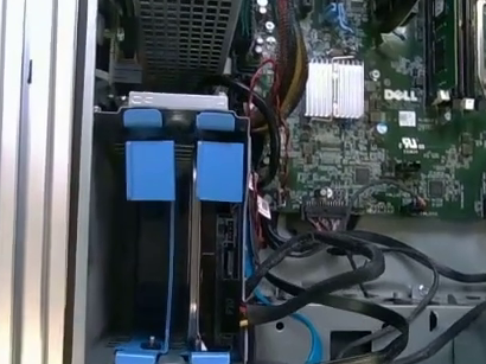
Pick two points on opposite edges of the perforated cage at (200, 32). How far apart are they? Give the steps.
Actual size ≈ 5.0 cm
Edges: (141, 29), (233, 34)
Size in pixels = √((233 - 141)² + (34 - 29)²) = 92 px
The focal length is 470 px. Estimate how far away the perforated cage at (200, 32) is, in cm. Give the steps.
Distance from the camera = focal length × actual size / size in pixels = 470 × 5.0 / 92 = 25.5 cm
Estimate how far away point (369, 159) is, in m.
0.352
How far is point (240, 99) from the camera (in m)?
0.279
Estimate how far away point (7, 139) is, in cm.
35.3
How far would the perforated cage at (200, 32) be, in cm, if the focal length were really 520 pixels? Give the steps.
Distance from the camera = focal length × actual size / size in pixels = 520 × 5.0 / 92 = 28.3 cm
